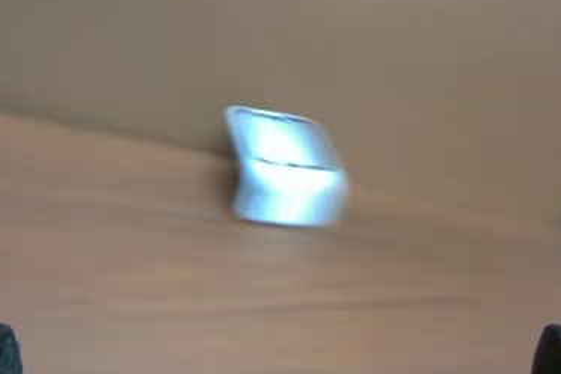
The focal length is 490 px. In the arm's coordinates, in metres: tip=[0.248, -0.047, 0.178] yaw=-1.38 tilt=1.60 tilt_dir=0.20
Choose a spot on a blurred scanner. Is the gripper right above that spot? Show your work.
Blurred scanner: at (284, 168)
Spot straight below the gripper: below the image
Gap right in the image ≈ 0.065 m
Gap up in the image ≈ 0.402 m
Image right, in the arm's axes = (cos(yaw), sin(yaw)) = (cos(-1.38), sin(-1.38)) = (0.190, -0.982)
Image up, in the arm's axes = (-sin(yaw), cos(yaw)) = (0.982, 0.190)
Move = gap right × image right + gap up × image up = 0.065 × (0.190, -0.982) + 0.402 × (0.982, 0.190) = (0.407, 0.013) m
Target = tip + move = (0.248, -0.047) + (0.407, 0.013) = (0.655, -0.034) m
Length of the move = √(0.407² + 0.013²) = 0.407 m
Lined up (within 0.02 m)? 0.407 ≥ 0.02, so no
